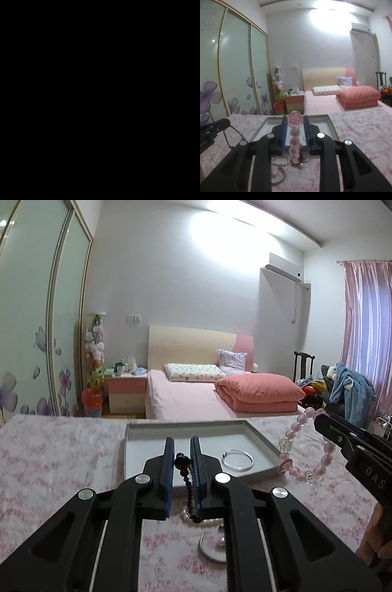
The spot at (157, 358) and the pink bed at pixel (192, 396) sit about 0.89 m from each other.
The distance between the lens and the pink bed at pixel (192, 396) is 1.60 m.
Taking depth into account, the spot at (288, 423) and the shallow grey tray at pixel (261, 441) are 0.23 m apart.
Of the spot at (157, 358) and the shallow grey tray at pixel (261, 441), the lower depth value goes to the shallow grey tray at pixel (261, 441).
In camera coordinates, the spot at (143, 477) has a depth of 0.07 m.
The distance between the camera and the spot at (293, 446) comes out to 0.46 m.
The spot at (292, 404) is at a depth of 1.48 m.
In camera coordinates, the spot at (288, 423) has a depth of 0.60 m.
